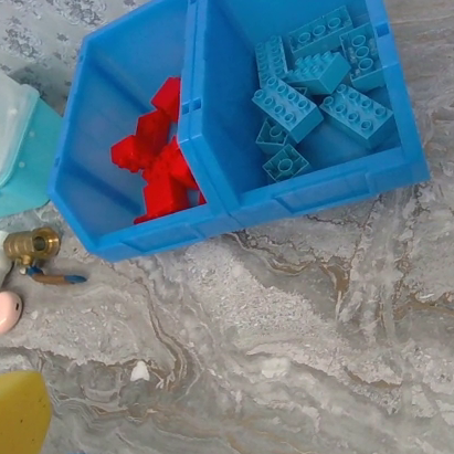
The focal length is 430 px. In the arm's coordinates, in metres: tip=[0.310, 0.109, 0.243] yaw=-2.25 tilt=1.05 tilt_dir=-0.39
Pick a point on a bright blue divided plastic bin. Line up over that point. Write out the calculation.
Bright blue divided plastic bin: pixel (200, 32)
Spot straight below the gripper: (427, 443)
Offset right in the image ≈ -0.099 m
Offset up in the image ≈ 0.313 m
Image right, in the arm's axes = (cos(yaw), sin(yaw)) = (cos(-2.25), sin(-2.25)) = (-0.628, -0.778)
Image up, in the arm's axes = (-sin(yaw), cos(yaw)) = (0.778, -0.628)
Move = offset right × image right + offset up × image up = -0.099 × (-0.628, -0.778) + 0.313 × (0.778, -0.628) = (0.306, -0.120) m
Goal = tip + move = (0.310, 0.109) + (0.306, -0.120) = (0.616, -0.011) m
Distance to move = √(0.306² + (-0.120)²) = 0.329 m
Lined up already (within 0.02 m)? 0.329 ≥ 0.02, so no
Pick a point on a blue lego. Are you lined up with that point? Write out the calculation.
Blue lego: pixel (281, 102)
Spot straight below the gripper: (427, 443)
Offset right in the image ≈ -0.057 m
Offset up in the image ≈ 0.271 m
Image right, in the arm's axes = (cos(yaw), sin(yaw)) = (cos(-2.25), sin(-2.25)) = (-0.628, -0.778)
Image up, in the arm's axes = (-sin(yaw), cos(yaw)) = (0.778, -0.628)
Move = offset right × image right + offset up × image up = -0.057 × (-0.628, -0.778) + 0.271 × (0.778, -0.628) = (0.247, -0.126) m
Goal = tip + move = (0.310, 0.109) + (0.247, -0.126) = (0.557, -0.017) m
Distance to move = √(0.247² + (-0.126)²) = 0.277 m
Lined up (within 0.02 m)? 0.277 ≥ 0.02, so no
